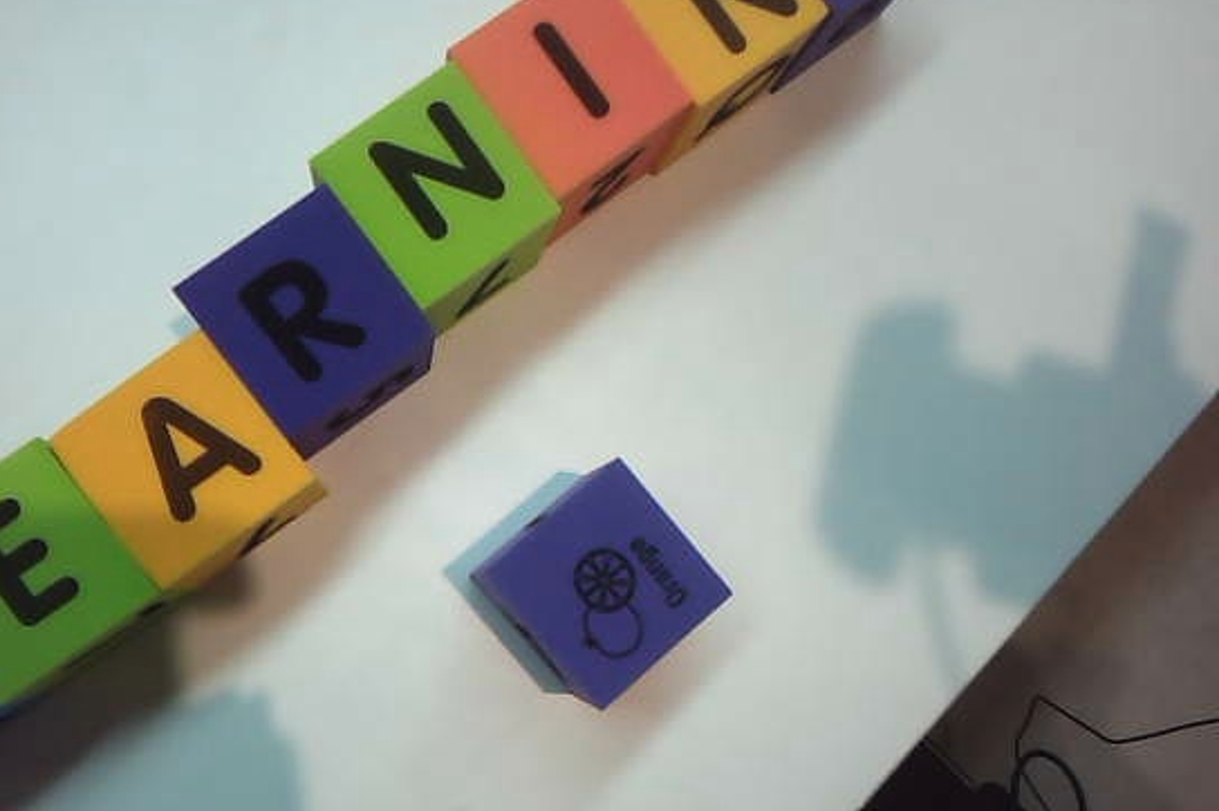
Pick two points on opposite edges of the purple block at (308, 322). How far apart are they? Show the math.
True size ≈ 5.0 cm
Edges: (240, 374), (387, 264)
Size in pixels = √((387 − 240)² + (374 − 264)²) = 184 px
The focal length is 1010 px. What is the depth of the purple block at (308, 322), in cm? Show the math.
Depth = focal length × true size / size in pixels = 1010 × 5.0 / 184 = 27.4 cm
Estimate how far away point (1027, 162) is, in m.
0.358
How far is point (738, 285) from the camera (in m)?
0.344
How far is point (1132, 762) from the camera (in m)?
1.165
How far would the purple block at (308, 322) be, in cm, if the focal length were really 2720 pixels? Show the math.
Depth = focal length × true size / size in pixels = 2720 × 5.0 / 184 = 73.9 cm
